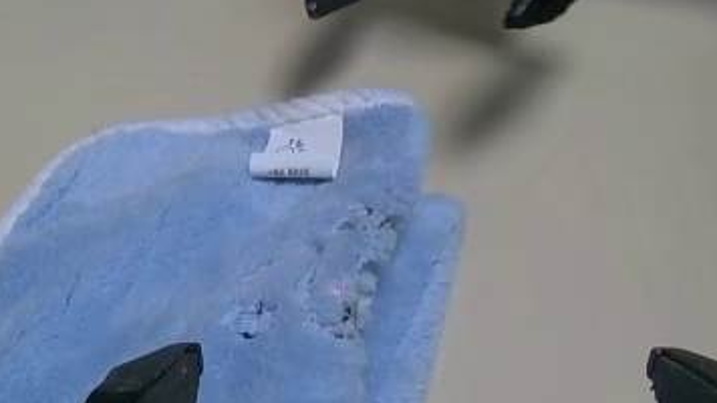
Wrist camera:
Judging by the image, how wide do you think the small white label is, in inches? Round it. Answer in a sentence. The small white label is roughly 1 inch across.
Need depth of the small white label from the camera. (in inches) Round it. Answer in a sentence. The small white label has a depth from the camera of 10 inches.
